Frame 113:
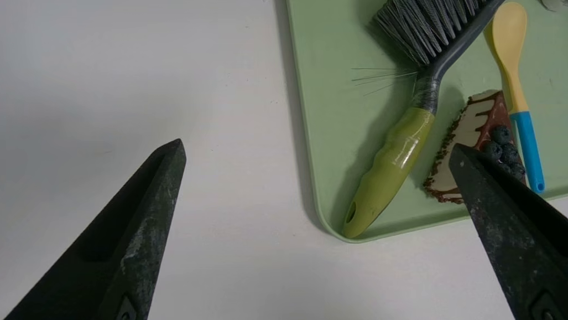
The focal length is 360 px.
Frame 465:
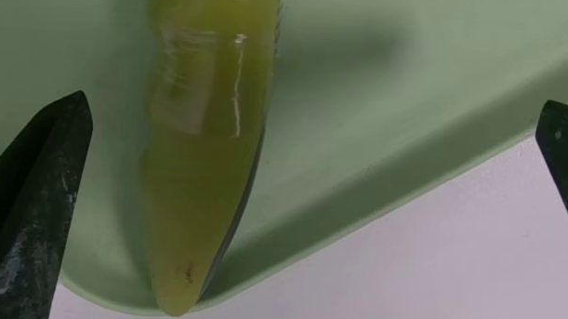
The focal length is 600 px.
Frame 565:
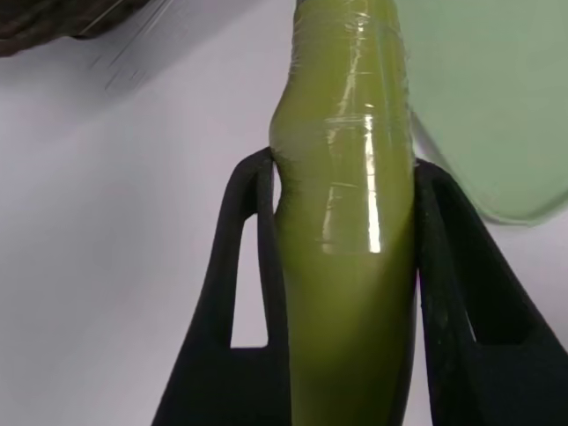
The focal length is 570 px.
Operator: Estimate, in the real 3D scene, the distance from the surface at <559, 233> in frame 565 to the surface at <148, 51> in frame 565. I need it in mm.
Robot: 304 mm
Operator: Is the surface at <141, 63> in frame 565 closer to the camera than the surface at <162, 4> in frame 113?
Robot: no
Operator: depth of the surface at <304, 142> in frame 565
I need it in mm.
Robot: 87 mm
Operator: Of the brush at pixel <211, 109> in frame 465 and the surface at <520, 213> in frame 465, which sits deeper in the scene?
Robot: the surface at <520, 213> in frame 465
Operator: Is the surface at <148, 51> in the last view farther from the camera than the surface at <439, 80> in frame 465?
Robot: yes
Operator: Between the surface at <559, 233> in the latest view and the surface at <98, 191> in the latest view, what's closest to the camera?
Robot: the surface at <559, 233> in the latest view
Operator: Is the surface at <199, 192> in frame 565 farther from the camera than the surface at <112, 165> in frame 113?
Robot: yes
